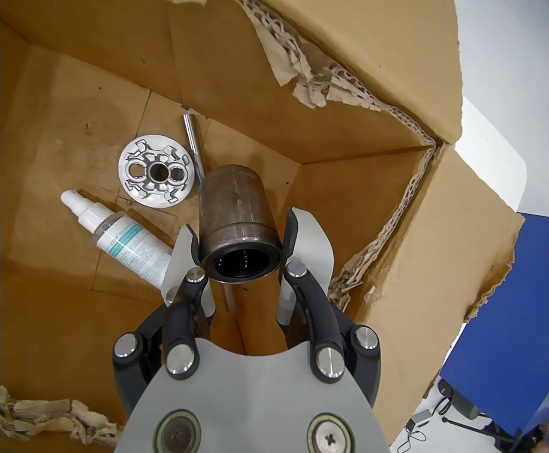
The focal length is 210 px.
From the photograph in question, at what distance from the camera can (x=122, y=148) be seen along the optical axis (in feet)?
0.659

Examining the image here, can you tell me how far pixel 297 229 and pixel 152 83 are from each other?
0.191 metres

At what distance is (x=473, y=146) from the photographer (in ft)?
1.087

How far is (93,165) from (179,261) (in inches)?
6.85

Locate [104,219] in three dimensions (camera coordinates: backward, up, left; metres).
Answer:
(-0.190, 0.003, 0.147)

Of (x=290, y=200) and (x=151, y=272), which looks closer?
(x=151, y=272)

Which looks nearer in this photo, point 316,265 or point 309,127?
point 316,265

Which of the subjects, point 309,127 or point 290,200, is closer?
point 309,127

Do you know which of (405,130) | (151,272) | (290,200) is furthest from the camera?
(290,200)

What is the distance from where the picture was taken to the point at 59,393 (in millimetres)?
116

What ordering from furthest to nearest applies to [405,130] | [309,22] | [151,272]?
[151,272] > [405,130] > [309,22]

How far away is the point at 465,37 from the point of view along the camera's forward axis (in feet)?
0.952

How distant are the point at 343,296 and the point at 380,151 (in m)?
0.099

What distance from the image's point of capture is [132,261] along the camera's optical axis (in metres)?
0.190

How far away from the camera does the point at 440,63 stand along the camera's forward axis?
9.9cm

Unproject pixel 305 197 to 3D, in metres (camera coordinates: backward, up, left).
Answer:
(-0.220, 0.026, -0.044)

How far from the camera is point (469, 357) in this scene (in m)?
0.539

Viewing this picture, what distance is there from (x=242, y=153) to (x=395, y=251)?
0.182 metres

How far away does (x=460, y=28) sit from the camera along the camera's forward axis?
28.8 cm

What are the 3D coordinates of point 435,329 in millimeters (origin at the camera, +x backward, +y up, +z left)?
(-138, -76, -124)

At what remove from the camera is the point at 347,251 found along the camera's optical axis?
5.51 inches

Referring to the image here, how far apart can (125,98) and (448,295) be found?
0.318m

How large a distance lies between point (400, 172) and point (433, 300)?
0.292 ft
